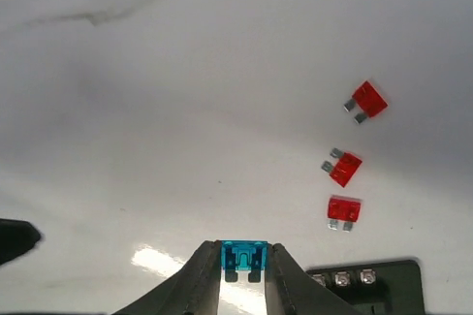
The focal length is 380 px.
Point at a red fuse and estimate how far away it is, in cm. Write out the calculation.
Position in the image: (349, 163)
Endpoints: (332, 177), (349, 153)
Apparent size = √((349 - 332)² + (177 - 153)²) = 29 px
Actual size ≈ 1.7 cm
Distance = focal length · actual size / apparent size = 380 · 1.7 / 29 = 22.3 cm
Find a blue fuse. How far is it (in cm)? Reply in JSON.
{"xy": [239, 255], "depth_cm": 14.2}
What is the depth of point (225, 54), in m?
0.23
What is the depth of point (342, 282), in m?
0.23
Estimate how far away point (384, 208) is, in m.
0.23
